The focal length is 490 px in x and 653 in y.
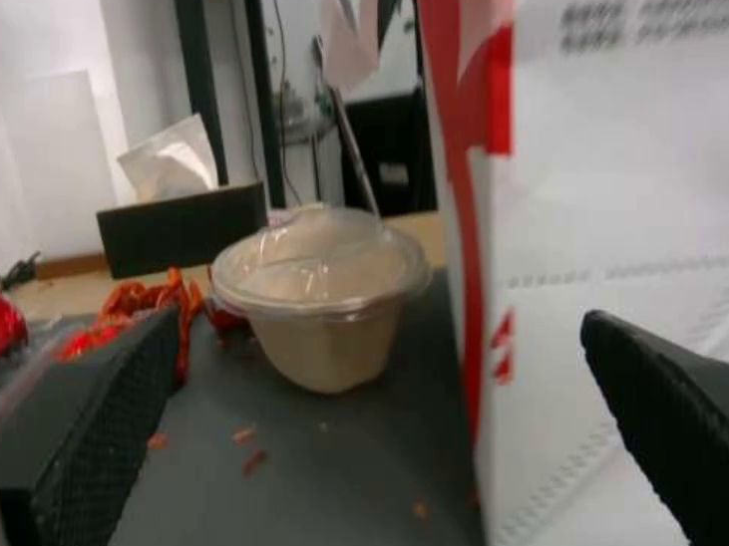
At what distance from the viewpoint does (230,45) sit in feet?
3.456

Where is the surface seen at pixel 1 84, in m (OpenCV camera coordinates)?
(-0.598, -0.234, 0.758)

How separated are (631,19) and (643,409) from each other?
0.104 meters

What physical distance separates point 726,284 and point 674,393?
10.3 cm

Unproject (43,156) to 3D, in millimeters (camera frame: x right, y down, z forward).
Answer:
(-512, -139, 736)

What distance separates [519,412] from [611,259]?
5.4cm

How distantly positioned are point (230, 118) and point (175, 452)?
816 mm

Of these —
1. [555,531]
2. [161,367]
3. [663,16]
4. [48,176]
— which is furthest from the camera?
[48,176]

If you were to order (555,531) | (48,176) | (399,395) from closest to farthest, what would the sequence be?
(555,531), (399,395), (48,176)

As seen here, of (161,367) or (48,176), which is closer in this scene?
(161,367)

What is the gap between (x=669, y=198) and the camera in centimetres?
16.7

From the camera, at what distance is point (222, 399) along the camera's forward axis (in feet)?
1.271

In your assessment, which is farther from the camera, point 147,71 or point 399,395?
point 147,71

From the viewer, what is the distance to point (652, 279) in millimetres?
172

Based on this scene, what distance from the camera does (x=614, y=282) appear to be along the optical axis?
17.4cm

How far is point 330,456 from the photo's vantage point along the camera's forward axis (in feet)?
1.016

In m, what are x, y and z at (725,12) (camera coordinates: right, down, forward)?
(0.111, -0.060, 0.155)

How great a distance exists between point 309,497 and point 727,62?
0.245 meters

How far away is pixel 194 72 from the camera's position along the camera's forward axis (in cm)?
88.9

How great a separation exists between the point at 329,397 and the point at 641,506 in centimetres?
22.5

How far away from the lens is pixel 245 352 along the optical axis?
45.0 cm

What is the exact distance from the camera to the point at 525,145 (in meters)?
0.169

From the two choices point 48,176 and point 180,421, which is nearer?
point 180,421
